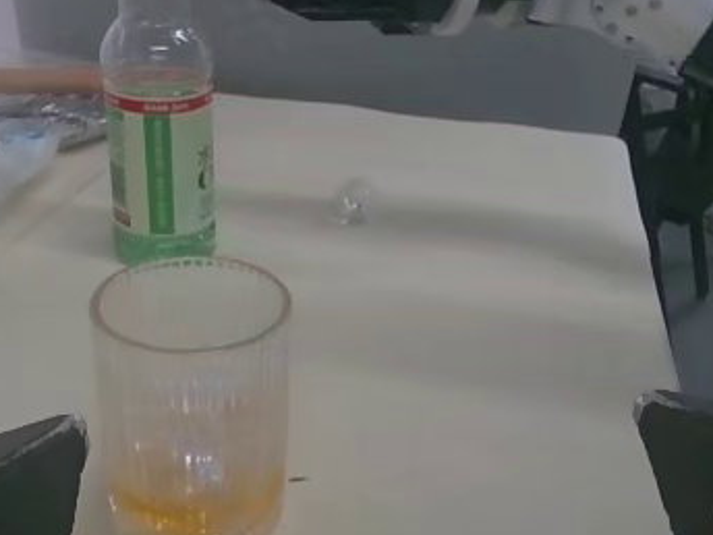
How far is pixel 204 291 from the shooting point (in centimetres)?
30.2

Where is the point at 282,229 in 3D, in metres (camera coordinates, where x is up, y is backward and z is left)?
(0.025, -0.543, 0.049)

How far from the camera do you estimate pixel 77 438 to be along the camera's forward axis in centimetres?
9.3

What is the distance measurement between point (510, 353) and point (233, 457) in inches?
7.80

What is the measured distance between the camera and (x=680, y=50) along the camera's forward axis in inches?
17.60

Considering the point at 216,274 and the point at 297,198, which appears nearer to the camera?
the point at 216,274

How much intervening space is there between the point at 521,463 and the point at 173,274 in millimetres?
167

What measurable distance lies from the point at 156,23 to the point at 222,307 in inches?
7.78

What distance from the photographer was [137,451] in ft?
0.86

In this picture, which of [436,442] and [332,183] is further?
[332,183]

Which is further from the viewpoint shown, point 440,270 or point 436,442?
point 440,270

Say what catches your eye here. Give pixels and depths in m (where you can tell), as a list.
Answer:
- juice bottle (160, 88): 0.439 m
- glass (189, 407)

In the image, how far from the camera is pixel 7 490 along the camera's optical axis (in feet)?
0.24

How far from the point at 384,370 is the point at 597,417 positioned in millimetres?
102

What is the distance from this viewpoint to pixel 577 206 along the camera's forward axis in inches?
23.96

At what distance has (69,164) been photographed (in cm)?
60.8

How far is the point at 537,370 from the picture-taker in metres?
0.41

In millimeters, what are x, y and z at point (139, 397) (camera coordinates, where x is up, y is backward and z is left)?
(-41, -254, 69)
